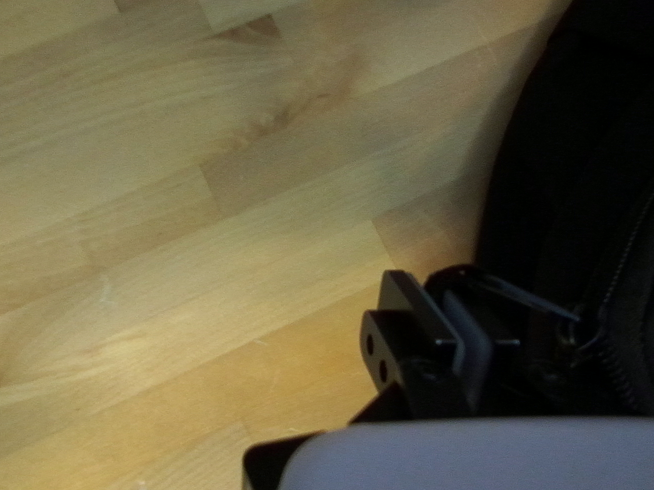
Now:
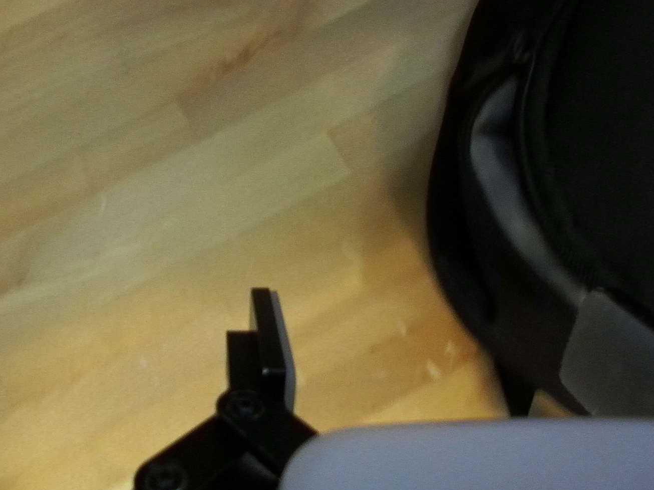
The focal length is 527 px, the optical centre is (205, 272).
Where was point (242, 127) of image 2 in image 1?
[275, 207]
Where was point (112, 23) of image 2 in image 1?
[129, 65]
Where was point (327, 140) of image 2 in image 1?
[372, 231]
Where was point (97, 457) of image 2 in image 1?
out of view
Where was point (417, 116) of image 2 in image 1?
[475, 211]
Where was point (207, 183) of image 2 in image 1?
[231, 271]
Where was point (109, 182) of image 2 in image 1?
[114, 262]
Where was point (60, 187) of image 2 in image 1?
[55, 263]
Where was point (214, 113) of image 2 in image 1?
[244, 187]
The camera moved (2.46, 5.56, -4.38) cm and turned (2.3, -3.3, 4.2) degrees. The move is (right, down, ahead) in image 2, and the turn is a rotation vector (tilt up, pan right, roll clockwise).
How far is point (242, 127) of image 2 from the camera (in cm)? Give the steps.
Same point in image 1: (275, 207)
Lens distortion: small
Corrected for the turn = (275, 207) rotated by (-2.3, 3.3, -4.2) degrees = (302, 222)
Disparity in y = 222 - 127 = 95 px
Pixels from centre = 222 - 272 = -50 px
Depth = (focal length * move down - pixels from centre * move ahead) / disparity = (527 * 5.56 - (-50) * (-4.38)) / 95 = (2930.12 - 219) / 95 = 2711.12 / 95 = 28.5 cm
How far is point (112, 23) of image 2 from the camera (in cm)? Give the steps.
Same point in image 1: (129, 65)
Lens distortion: small
Corrected for the turn = (129, 65) rotated by (-2.3, 3.3, -4.2) degrees = (147, 95)
Disparity in y = 95 - 23 = 72 px
Pixels from centre = 95 - 272 = -177 px
Depth = (focal length * move down - pixels from centre * move ahead) / disparity = (527 * 5.56 - (-177) * (-4.38)) / 72 = (2930.12 - 775.26) / 72 = 2154.86 / 72 = 29.9 cm
